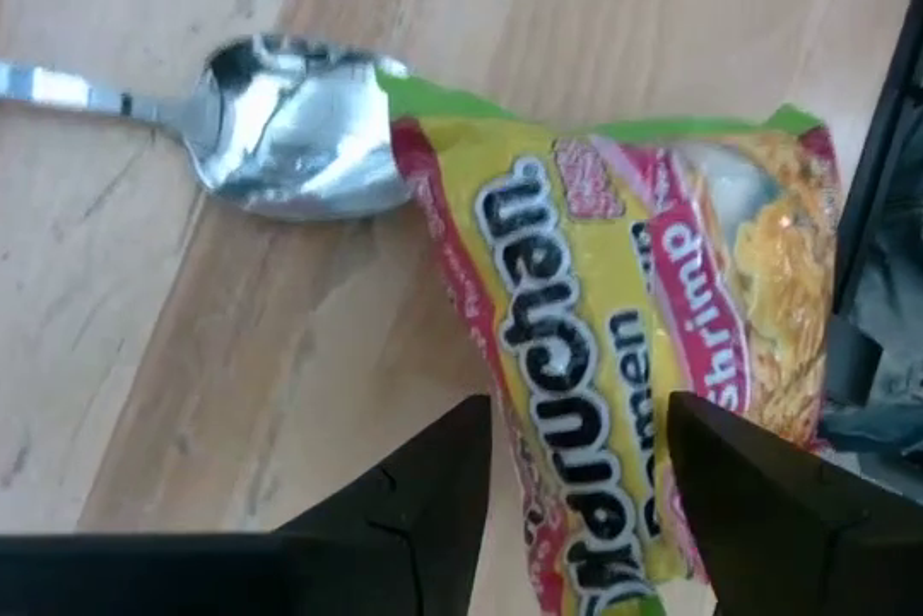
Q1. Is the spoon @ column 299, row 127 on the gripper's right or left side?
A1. Left.

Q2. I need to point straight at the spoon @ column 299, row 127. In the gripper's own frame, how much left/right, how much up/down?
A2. 57mm to the left / 52mm up.

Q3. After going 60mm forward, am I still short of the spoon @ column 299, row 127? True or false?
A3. False.

